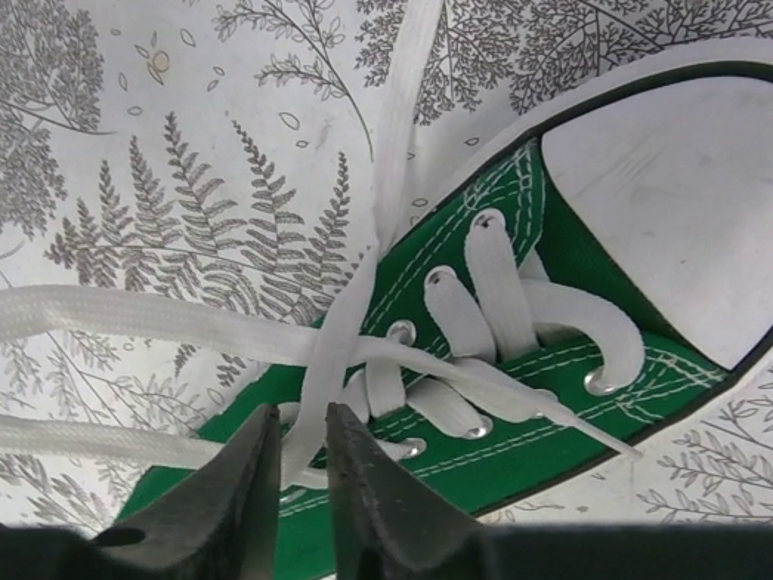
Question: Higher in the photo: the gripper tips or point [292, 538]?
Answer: The gripper tips are higher in the photo.

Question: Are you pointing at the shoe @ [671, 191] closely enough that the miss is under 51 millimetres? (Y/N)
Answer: N

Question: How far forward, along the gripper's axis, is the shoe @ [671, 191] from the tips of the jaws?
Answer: Something like 1.4 inches.

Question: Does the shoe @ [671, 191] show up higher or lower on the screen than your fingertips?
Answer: The shoe @ [671, 191] is higher in the frame.

